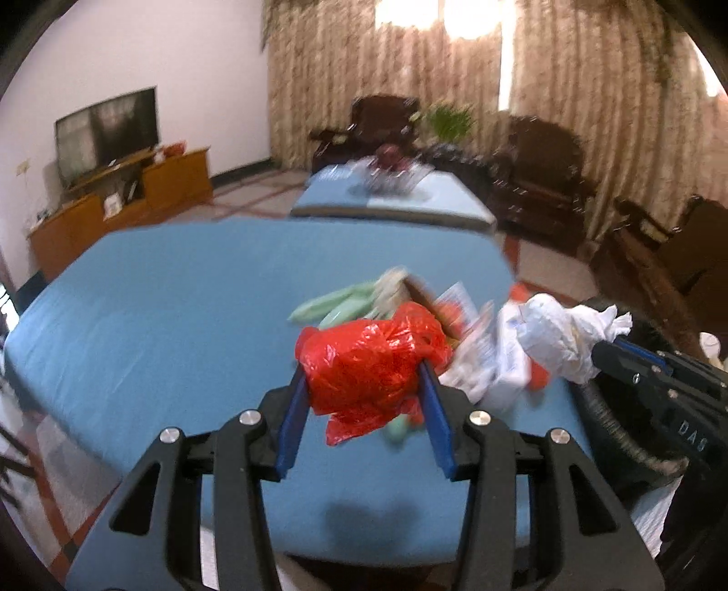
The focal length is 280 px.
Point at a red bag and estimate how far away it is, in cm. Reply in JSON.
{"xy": [360, 366], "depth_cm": 11.1}
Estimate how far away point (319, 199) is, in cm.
78.5
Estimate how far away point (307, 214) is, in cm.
75.2
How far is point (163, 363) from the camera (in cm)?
29.3
